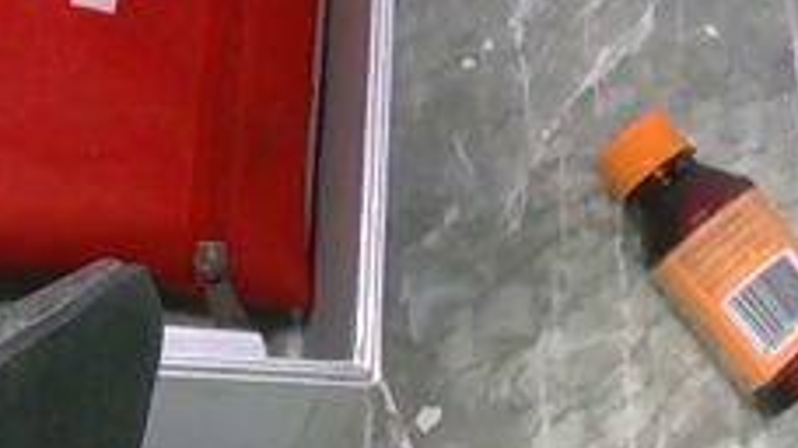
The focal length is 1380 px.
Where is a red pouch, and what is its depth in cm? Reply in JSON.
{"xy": [82, 61], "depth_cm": 37.6}
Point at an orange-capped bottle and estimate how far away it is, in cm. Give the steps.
Position in the image: (750, 288)
Edges: (673, 297), (777, 213)
Apparent span = √((777 − 673)² + (297 − 213)²) = 134 px
Actual span ≈ 4.1 cm
Depth = focal length × actual span / apparent span = 1380 × 4.1 / 134 = 42.2 cm
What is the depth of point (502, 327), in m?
0.428
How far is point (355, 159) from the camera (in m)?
0.326
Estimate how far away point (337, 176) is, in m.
0.354
